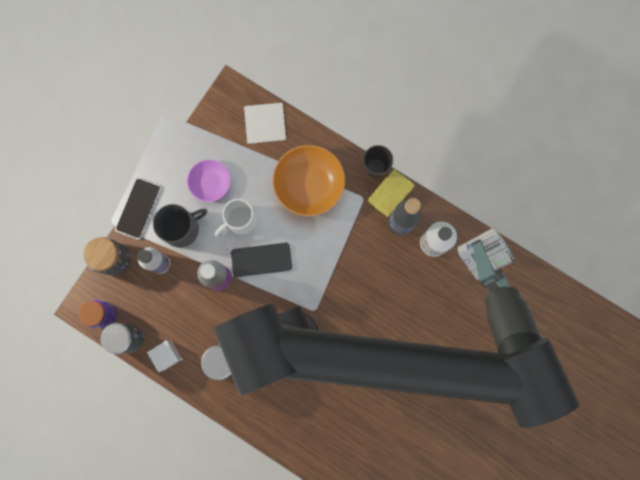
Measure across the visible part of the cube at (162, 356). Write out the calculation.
Real span: about 5.8 cm
Opposite edges: (153, 362), (175, 349)
Span in pixels = sqrt((175 - 153)^2 + (362 - 349)^2) = 26 px
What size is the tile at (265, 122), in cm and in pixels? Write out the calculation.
Real span: about 9.3 cm
Opposite edges: (246, 125), (283, 121)
Span in pixels = sqrt((283 - 246)^2 + (125 - 121)^2) = 37 px
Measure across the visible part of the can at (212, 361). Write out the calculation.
Real span: about 6.9 cm
Opposite edges: (208, 349), (219, 379)
Span in pixels = sqrt((219 - 208)^2 + (379 - 349)^2) = 32 px
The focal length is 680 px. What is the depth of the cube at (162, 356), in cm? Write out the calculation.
Depth = focal length * real span / span in pixels = 680 * 5.8 / 26 = 151.7 cm
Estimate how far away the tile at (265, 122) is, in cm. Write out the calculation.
Depth = focal length * real span / span in pixels = 680 * 9.3 / 37 = 170.9 cm
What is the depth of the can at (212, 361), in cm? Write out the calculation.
Depth = focal length * real span / span in pixels = 680 * 6.9 / 32 = 146.6 cm
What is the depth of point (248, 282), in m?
1.613
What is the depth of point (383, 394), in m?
1.579
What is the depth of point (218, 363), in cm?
148.0
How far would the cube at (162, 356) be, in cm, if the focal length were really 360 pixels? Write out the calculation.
Depth = focal length * real span / span in pixels = 360 * 5.8 / 26 = 80.3 cm
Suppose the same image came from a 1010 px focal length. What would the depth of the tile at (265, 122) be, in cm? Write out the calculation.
Depth = focal length * real span / span in pixels = 1010 * 9.3 / 37 = 253.9 cm
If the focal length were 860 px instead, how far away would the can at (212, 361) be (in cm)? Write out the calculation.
Depth = focal length * real span / span in pixels = 860 * 6.9 / 32 = 185.4 cm
